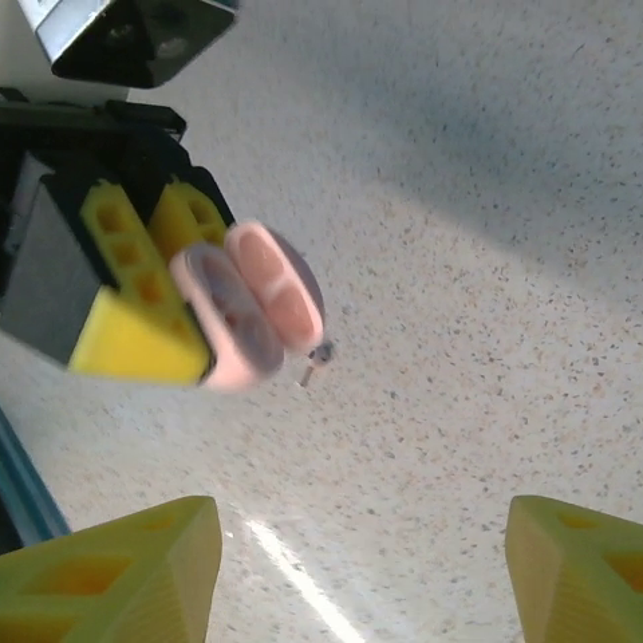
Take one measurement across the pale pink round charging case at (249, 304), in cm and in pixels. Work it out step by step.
True span ≈ 4.0 cm
Edges: (199, 319), (317, 285)
Span in pixels = √((317 - 199)² + (319 - 285)²) = 123 px
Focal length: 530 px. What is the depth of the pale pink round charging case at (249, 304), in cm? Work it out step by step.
Distance from the camera = focal length · true span / span in pixels = 530 · 4.0 / 123 = 17.2 cm
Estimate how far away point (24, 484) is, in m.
0.470
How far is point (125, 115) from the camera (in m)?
0.192
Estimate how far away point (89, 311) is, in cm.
14.4
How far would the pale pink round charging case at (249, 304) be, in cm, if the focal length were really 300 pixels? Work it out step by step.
Distance from the camera = focal length · true span / span in pixels = 300 · 4.0 / 123 = 9.8 cm
